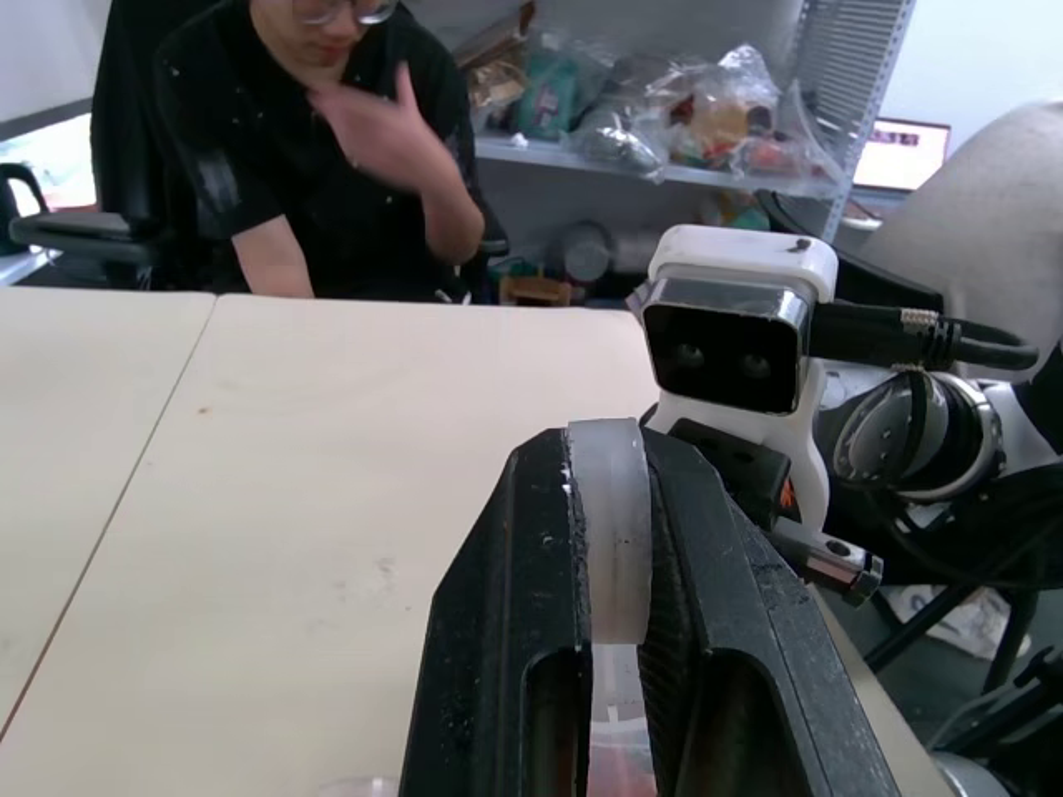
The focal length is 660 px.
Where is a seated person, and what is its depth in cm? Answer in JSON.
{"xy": [318, 150], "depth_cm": 83.4}
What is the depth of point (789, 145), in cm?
141.7
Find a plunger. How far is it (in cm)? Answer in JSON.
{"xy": [610, 532], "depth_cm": 7.8}
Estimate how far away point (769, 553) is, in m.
0.071
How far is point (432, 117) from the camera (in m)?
0.852
